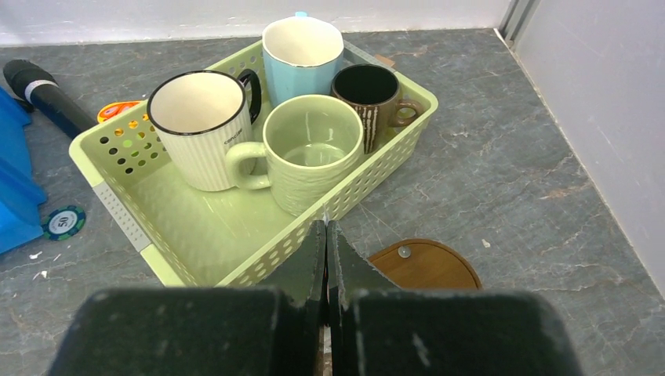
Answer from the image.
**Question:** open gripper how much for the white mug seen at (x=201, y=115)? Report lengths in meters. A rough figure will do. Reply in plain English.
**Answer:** The physical width of the white mug seen at (x=201, y=115) comes out to 0.08 meters.

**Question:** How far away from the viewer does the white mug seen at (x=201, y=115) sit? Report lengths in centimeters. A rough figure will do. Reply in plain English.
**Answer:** Seen from the camera, the white mug seen at (x=201, y=115) lies at a depth of 34 centimeters.

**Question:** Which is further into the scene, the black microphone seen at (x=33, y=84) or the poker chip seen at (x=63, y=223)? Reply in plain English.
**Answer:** Of the two, the black microphone seen at (x=33, y=84) and the poker chip seen at (x=63, y=223), the farther is the black microphone.

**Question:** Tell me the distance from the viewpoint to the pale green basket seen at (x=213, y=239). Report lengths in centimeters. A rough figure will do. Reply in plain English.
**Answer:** From the viewpoint of this photo, the pale green basket seen at (x=213, y=239) is 34 centimeters away.

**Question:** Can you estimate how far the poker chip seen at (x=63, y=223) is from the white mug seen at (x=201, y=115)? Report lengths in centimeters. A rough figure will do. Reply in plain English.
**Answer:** Measured in 3D, the distance from the white mug seen at (x=201, y=115) to the poker chip seen at (x=63, y=223) is 18 centimeters.

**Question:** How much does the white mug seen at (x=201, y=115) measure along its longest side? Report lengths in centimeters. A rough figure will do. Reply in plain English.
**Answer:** The longest measurement of the white mug seen at (x=201, y=115) is around 12 centimeters.

